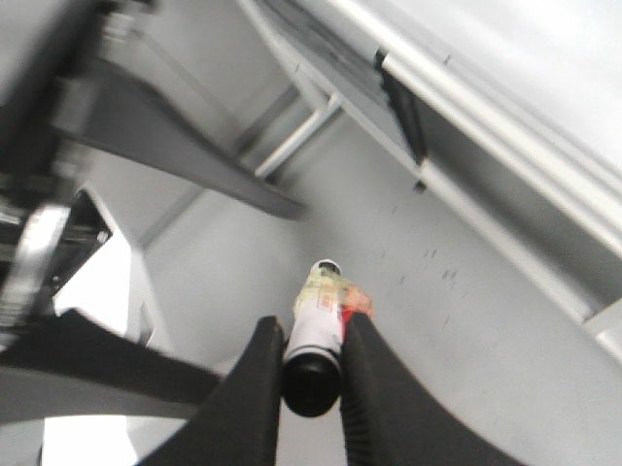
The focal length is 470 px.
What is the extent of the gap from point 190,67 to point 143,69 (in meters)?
0.103

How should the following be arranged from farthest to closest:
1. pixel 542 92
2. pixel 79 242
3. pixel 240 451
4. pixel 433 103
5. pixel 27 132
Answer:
pixel 79 242
pixel 433 103
pixel 542 92
pixel 27 132
pixel 240 451

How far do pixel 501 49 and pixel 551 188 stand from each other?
153mm

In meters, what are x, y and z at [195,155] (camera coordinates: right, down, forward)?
(-0.035, -0.020, 0.141)

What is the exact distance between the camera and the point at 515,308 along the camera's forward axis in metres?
1.051

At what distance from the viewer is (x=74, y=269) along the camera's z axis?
1.660ft

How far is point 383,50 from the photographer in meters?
0.468

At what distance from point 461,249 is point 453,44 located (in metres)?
0.874

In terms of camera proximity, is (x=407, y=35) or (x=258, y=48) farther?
(x=258, y=48)

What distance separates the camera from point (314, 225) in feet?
4.240

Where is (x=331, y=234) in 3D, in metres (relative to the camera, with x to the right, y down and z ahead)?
(0.045, 0.031, 1.266)

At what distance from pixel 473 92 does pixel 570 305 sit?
1.261 ft

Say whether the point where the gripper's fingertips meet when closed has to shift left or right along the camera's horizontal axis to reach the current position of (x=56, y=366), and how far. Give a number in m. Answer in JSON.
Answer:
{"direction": "left", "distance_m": 0.075}

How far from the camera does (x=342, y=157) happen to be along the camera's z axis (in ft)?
4.337

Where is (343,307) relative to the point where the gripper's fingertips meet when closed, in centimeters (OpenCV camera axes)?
(0.8, -0.7, 2.4)

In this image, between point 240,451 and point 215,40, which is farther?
point 215,40

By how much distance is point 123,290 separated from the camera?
509 mm

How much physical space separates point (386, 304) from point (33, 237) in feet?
3.454

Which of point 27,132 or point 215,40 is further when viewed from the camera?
point 215,40

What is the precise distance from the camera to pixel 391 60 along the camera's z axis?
18.42 inches

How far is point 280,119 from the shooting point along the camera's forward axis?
1.378 m

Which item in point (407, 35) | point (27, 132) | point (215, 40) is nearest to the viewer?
point (27, 132)

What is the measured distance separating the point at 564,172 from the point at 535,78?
3.60 inches

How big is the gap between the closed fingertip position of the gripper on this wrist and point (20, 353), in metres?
0.087

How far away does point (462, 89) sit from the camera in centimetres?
37.4

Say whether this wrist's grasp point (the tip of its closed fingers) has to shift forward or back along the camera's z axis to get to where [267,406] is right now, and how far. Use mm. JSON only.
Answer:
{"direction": "back", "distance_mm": 41}

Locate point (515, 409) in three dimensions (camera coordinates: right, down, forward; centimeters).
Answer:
(41.4, 38.5, 99.2)
